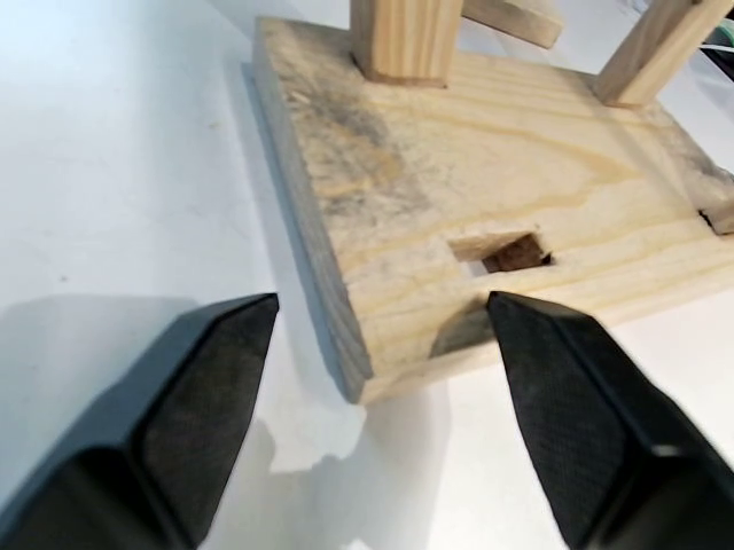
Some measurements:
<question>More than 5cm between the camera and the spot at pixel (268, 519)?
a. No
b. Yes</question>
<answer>b</answer>
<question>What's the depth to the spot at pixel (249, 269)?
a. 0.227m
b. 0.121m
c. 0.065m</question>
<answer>b</answer>
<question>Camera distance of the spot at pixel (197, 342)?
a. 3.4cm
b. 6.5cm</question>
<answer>b</answer>
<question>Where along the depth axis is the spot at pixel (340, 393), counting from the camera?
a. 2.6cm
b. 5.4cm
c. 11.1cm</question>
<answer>c</answer>
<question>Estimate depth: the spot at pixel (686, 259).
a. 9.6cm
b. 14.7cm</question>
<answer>b</answer>
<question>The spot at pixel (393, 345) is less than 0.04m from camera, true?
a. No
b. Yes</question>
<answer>a</answer>
